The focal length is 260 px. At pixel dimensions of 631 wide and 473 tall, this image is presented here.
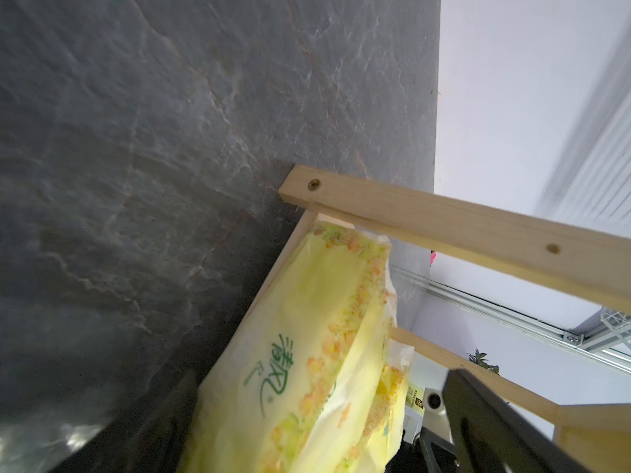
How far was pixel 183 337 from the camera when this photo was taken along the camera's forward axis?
117 mm

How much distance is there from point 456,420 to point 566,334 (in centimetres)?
89.6

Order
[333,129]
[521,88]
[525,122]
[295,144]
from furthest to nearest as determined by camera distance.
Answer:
1. [525,122]
2. [521,88]
3. [333,129]
4. [295,144]

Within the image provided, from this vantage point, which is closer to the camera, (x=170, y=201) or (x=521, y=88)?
(x=170, y=201)

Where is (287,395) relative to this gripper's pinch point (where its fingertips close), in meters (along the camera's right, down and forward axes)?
(-0.010, 0.006, 0.004)

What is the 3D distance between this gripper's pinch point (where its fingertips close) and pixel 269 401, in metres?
0.018

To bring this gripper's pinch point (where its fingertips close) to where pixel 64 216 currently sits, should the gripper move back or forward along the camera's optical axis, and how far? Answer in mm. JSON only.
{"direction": "back", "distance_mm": 23}

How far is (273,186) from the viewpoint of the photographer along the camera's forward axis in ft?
0.450

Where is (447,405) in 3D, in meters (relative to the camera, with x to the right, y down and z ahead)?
(0.046, 0.055, 0.094)

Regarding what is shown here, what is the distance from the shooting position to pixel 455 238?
3.85 inches

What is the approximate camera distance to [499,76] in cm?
31.3

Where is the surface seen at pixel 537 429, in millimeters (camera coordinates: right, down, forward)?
(55, 45, 67)

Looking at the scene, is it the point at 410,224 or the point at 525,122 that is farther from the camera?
the point at 525,122

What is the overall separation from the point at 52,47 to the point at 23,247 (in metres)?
0.047

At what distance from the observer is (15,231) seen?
2.61 inches

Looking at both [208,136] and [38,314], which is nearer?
[38,314]

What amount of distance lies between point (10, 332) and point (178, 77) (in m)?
0.083

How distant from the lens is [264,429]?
3.74 inches

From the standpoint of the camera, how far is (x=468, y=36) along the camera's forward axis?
0.963 ft

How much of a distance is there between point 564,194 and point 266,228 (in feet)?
1.609

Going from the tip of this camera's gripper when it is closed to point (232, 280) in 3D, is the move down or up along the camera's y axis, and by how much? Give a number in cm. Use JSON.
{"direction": "up", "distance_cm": 2.9}

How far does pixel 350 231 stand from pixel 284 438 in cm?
8.2

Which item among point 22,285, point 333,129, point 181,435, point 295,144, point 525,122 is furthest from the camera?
point 525,122

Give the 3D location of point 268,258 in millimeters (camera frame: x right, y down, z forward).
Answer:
(-26, 12, 150)

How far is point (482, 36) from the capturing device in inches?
11.36

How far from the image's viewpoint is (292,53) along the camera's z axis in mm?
124
